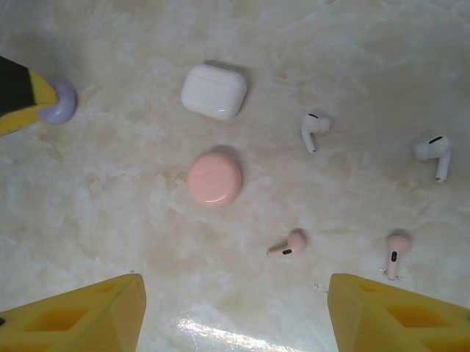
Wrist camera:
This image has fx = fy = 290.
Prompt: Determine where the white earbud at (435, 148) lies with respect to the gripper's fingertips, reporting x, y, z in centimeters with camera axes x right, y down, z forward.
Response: (14.2, -5.7, 11.1)

